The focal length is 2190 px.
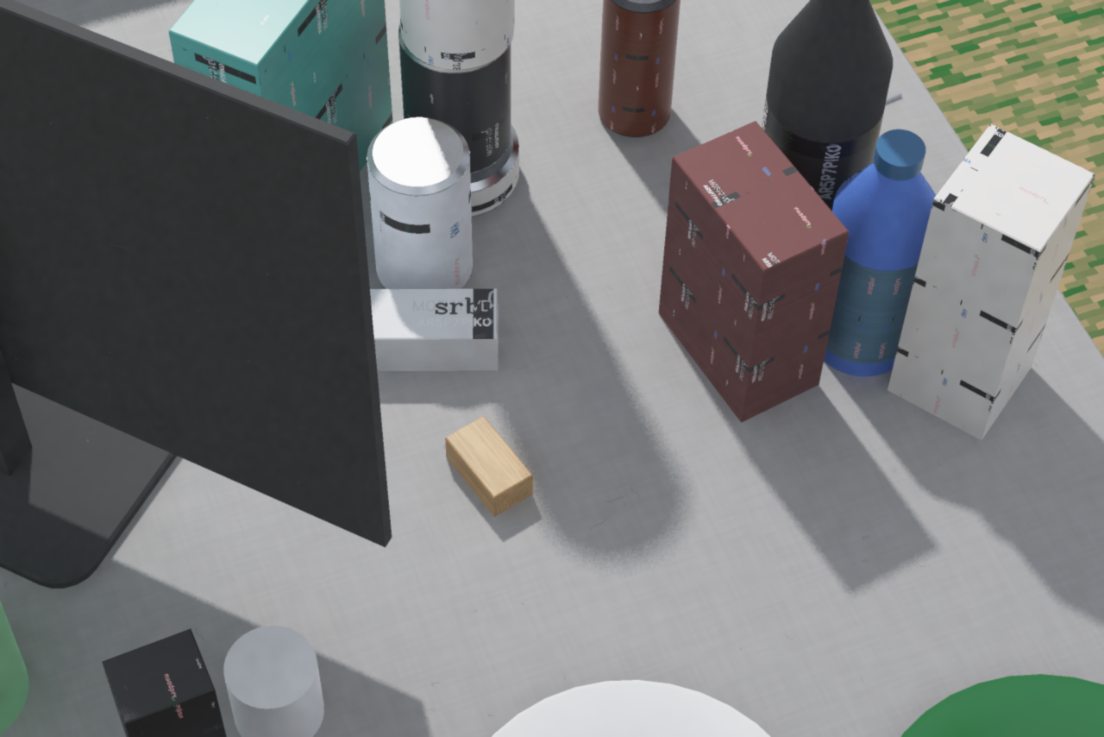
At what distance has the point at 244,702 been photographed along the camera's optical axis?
1.25m

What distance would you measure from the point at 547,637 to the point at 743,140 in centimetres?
33.1

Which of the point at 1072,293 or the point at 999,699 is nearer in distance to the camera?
the point at 999,699

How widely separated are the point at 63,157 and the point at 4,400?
276 mm

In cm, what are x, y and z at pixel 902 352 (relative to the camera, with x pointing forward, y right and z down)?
(141.0, 22.6, -1.0)

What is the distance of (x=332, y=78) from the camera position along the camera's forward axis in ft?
4.74

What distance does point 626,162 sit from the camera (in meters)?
1.56

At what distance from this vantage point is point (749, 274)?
1321 mm

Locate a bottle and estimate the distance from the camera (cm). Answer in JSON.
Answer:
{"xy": [879, 254], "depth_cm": 135.1}

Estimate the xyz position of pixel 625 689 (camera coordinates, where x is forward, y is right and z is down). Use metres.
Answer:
(1.300, 0.044, 0.191)

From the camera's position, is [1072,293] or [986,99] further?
[986,99]

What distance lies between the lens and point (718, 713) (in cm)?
129.2

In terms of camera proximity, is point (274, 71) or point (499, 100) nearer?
point (274, 71)

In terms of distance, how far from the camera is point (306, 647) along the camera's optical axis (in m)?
1.27

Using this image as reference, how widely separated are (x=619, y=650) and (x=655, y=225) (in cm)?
33.5

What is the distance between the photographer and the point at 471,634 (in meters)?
1.34

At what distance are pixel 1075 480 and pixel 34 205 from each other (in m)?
0.68

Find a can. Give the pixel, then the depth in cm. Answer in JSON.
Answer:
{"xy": [421, 205], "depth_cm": 139.7}

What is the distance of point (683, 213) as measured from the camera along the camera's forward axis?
4.506 ft
